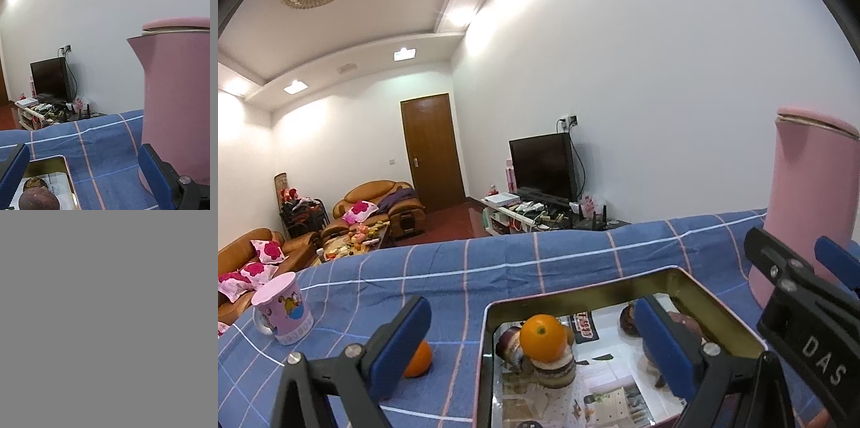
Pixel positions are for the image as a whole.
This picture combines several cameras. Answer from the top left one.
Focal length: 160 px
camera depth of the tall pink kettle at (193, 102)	5 inches
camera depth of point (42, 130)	12 inches
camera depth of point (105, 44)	49 inches
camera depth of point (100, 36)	49 inches
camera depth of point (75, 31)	56 inches
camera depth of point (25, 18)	84 inches
